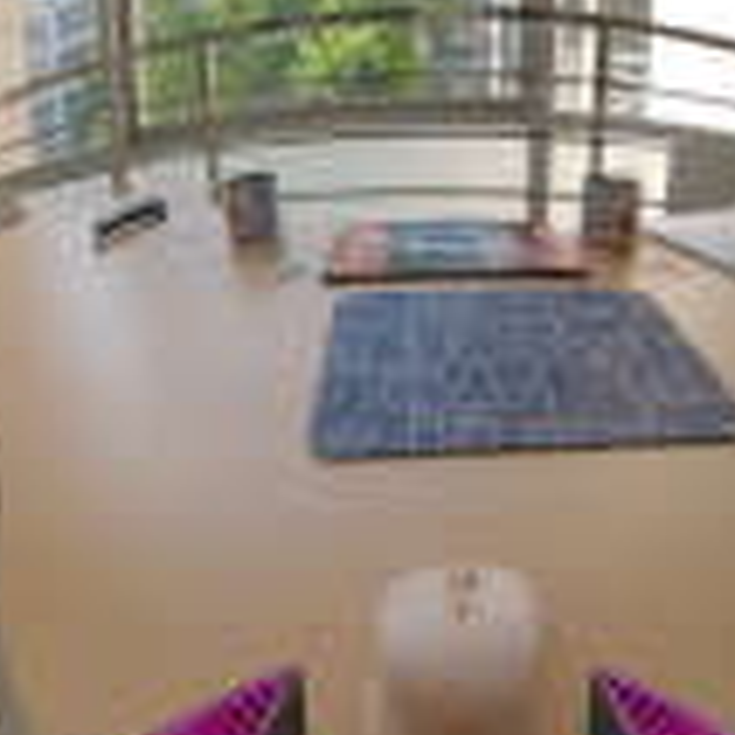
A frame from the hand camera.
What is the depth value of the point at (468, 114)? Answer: 194.7cm
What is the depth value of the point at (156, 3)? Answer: 188.0cm
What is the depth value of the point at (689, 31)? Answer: 155.5cm
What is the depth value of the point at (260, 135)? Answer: 204.5cm
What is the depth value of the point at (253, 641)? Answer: 25.3cm
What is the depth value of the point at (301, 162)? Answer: 207.6cm
